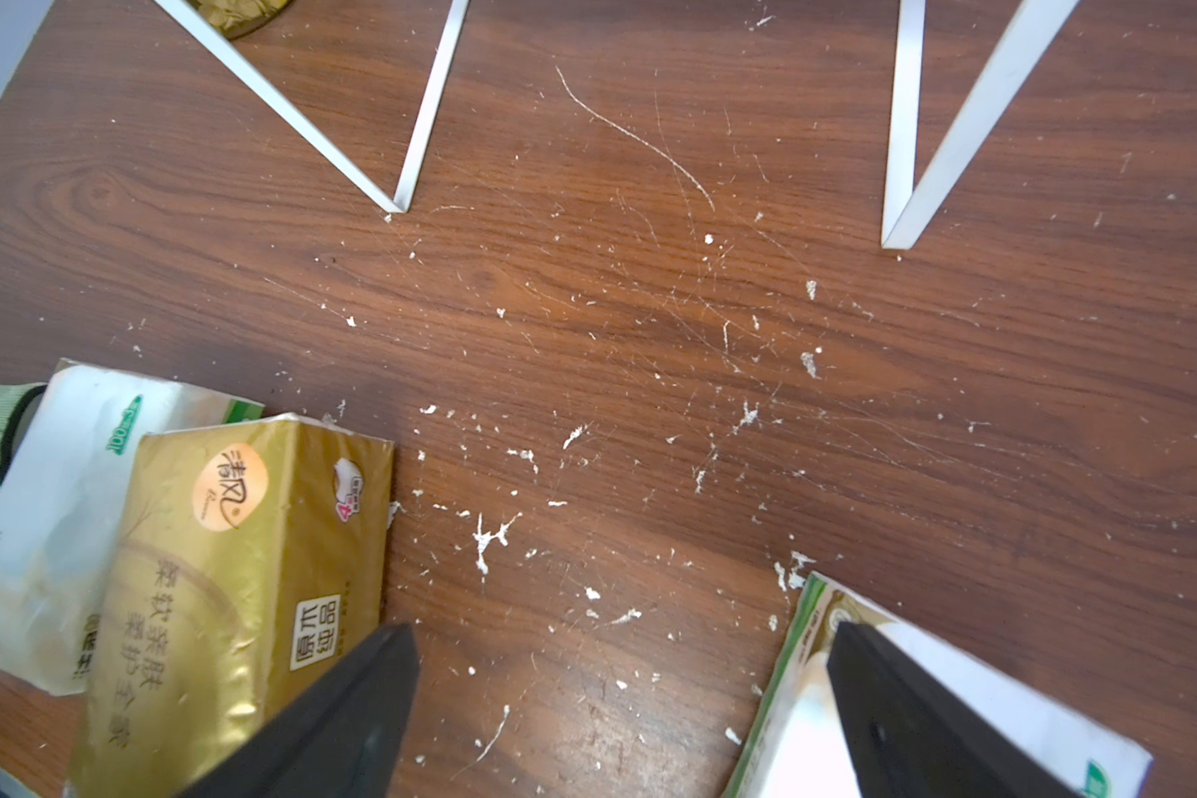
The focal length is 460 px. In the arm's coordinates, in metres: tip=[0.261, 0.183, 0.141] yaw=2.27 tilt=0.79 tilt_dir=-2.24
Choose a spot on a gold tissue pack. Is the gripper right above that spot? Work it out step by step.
Gold tissue pack: at (243, 587)
Where the gripper would land: (660, 597)
Gap right in the picture ≈ -0.155 m
Gap up in the picture ≈ 0.006 m
Picture right, in the arm's axes = (cos(yaw), sin(yaw)) = (cos(2.27), sin(2.27)) = (-0.644, 0.765)
Picture up, in the arm's axes = (-sin(yaw), cos(yaw)) = (-0.765, -0.644)
Move = gap right × picture right + gap up × picture up = -0.155 × (-0.644, 0.765) + 0.006 × (-0.765, -0.644) = (0.095, -0.122) m
New position = tip + move = (0.261, 0.183) + (0.095, -0.122) = (0.356, 0.061) m
Length of the move = √(0.095² + (-0.122)²) = 0.155 m
Lined up (within 0.02 m)? 0.155 ≥ 0.02, so no
